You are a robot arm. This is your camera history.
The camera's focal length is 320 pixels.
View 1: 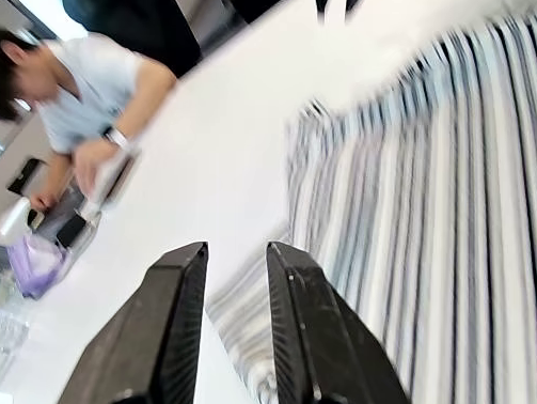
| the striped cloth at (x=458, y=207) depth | 21.7 cm. |
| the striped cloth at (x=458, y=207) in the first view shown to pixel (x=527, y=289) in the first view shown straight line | 6.3 cm. |
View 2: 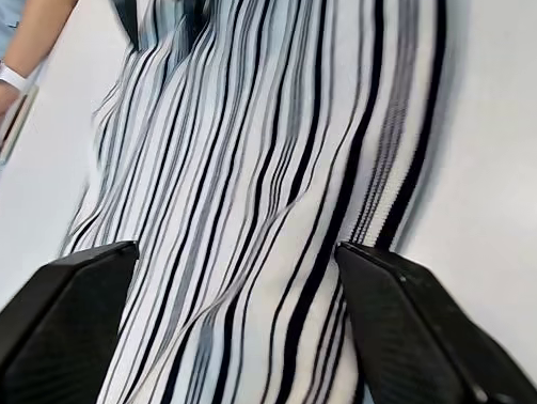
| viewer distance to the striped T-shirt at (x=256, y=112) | 16.5 cm. |
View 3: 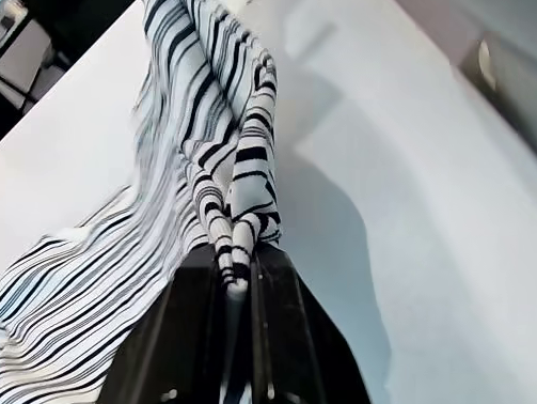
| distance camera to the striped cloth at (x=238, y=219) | 8.8 cm. |
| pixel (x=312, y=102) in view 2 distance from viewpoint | 14.2 cm. |
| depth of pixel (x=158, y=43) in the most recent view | 17.1 cm. |
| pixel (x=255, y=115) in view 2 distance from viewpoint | 16.4 cm. |
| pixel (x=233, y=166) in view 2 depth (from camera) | 16.0 cm. |
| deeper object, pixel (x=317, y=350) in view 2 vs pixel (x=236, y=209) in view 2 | Pixel (x=236, y=209) in view 2. |
